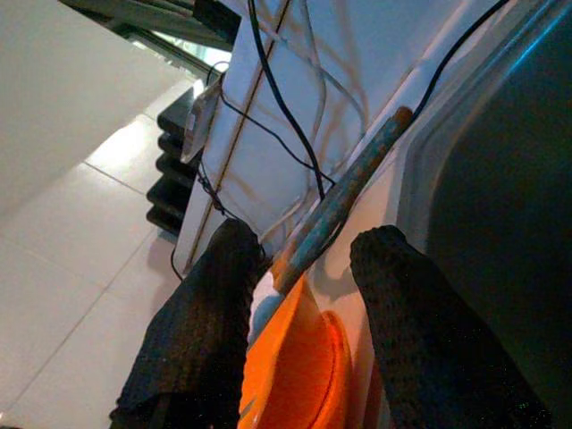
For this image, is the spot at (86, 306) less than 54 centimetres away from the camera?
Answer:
No
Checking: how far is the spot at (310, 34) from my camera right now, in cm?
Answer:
33.8 centimetres
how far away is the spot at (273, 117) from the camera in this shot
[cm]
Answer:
48.2 centimetres
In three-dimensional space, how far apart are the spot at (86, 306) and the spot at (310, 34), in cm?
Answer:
79.5 centimetres
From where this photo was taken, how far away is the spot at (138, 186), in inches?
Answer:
40.0 inches
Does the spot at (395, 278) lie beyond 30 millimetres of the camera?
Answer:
Yes
